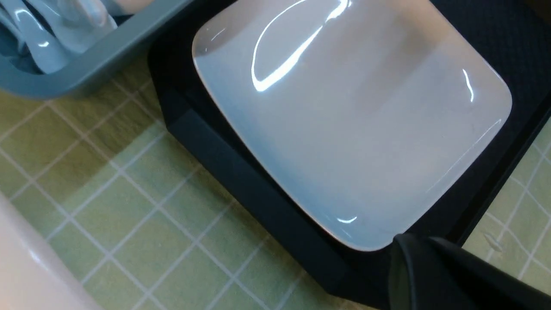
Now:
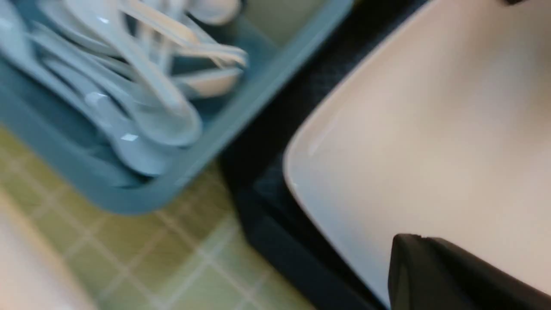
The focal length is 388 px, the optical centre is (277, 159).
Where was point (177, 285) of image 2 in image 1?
[87, 194]
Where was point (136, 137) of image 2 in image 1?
[50, 43]
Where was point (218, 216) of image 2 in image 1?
[134, 132]
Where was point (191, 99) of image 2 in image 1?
[113, 15]
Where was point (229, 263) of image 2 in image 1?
[142, 176]
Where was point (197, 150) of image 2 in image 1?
[105, 43]
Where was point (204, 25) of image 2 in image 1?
out of view
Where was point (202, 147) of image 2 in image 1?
[110, 40]
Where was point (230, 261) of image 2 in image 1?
[143, 174]
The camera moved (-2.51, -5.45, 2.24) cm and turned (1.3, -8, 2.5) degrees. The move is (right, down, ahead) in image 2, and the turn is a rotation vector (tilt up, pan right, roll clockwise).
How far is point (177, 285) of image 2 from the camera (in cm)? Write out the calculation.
Same point in image 1: (87, 194)
Lens distortion: small
Without the rotation = (87, 194) rotated by (-1.3, 8, -2.5) degrees = (152, 207)
Parallax in y = 207 - 285 = -78 px
Pixels from centre = 207 - 159 = 48 px
Depth = (focal length * move down - pixels from centre * move ahead) / parallax = (388 * (-5.45) - 48 * 2.24) / (-78) = (-2114.6 - 107.52) / (-78) = -2222.12 / (-78) = 28.5 cm
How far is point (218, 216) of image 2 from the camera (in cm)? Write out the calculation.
Same point in image 1: (134, 132)
Lens distortion: small
Without the rotation = (134, 132) rotated by (-1.3, 8, -2.5) degrees = (192, 147)
Parallax in y = 147 - 216 = -69 px
Pixels from centre = 147 - 159 = -12 px
Depth = (focal length * move down - pixels from centre * move ahead) / parallax = (388 * (-5.45) - (-12) * 2.24) / (-69) = (-2114.6 - (-26.88)) / (-69) = -2087.72 / (-69) = 30.3 cm
